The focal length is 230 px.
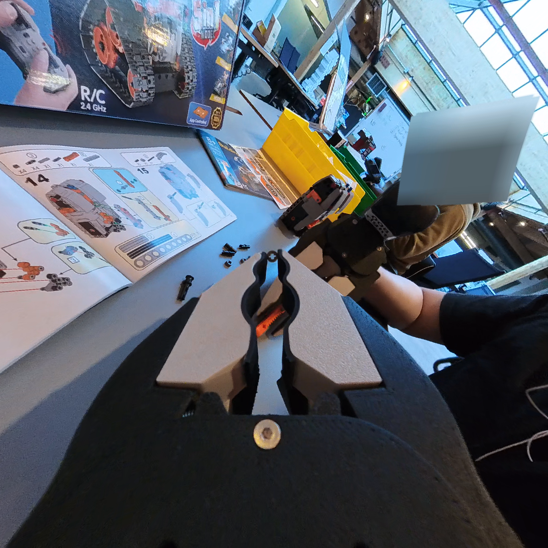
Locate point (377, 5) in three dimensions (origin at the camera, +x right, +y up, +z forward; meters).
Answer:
(2.251, 5.823, 4.987)

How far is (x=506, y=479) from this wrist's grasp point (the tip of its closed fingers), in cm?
32.0

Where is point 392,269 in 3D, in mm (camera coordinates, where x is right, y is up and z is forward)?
(587, 22, 1136)

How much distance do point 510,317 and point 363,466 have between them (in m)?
0.450

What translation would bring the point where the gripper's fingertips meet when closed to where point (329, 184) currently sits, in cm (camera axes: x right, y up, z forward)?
(9.0, 13.0, 21.6)

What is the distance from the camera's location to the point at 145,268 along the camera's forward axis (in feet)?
0.583

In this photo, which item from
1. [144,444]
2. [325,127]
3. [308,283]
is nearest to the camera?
[144,444]

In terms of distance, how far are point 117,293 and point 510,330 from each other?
0.485 metres

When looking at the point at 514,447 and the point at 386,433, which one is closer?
the point at 386,433

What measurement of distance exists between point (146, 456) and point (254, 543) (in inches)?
1.01

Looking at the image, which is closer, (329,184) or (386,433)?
(386,433)

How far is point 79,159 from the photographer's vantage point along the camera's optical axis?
0.632 ft

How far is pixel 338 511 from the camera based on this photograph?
0.040 metres

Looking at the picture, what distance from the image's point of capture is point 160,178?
10.16 inches

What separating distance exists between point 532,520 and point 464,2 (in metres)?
7.919

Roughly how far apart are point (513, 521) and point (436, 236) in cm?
96.7

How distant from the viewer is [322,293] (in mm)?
98

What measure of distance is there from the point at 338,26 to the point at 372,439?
5.535ft

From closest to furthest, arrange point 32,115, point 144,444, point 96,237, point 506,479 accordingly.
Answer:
point 144,444 → point 96,237 → point 32,115 → point 506,479

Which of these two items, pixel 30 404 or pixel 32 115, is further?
pixel 32 115

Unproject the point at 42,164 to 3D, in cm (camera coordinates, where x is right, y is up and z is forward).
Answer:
(-16.8, 7.9, 16.7)

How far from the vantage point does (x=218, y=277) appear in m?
0.238

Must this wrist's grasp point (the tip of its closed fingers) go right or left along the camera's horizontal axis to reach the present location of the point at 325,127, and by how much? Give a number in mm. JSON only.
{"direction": "right", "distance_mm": 286}

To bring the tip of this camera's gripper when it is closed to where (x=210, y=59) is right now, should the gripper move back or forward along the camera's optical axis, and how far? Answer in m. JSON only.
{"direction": "forward", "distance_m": 0.148}

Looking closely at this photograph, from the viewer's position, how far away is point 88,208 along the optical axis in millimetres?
173

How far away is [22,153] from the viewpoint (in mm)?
162

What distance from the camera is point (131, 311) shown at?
0.162 meters
